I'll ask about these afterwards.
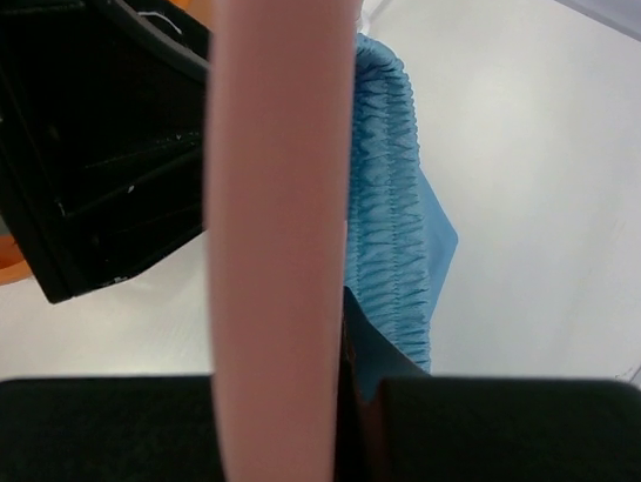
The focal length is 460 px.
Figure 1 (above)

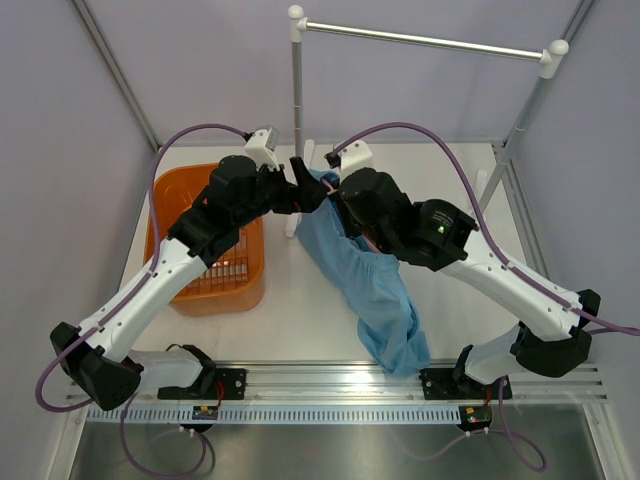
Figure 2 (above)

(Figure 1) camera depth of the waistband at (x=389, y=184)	17.8 centimeters.
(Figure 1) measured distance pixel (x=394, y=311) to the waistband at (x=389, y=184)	4.9 centimeters.
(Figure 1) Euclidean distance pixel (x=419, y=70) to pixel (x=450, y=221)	18.9 centimeters.
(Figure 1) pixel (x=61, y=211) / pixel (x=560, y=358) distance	51.9 centimeters.
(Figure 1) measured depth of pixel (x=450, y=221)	51.4 centimeters.
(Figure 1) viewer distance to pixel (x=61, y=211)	10.4 centimeters.
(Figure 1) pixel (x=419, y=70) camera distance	55.0 centimeters.
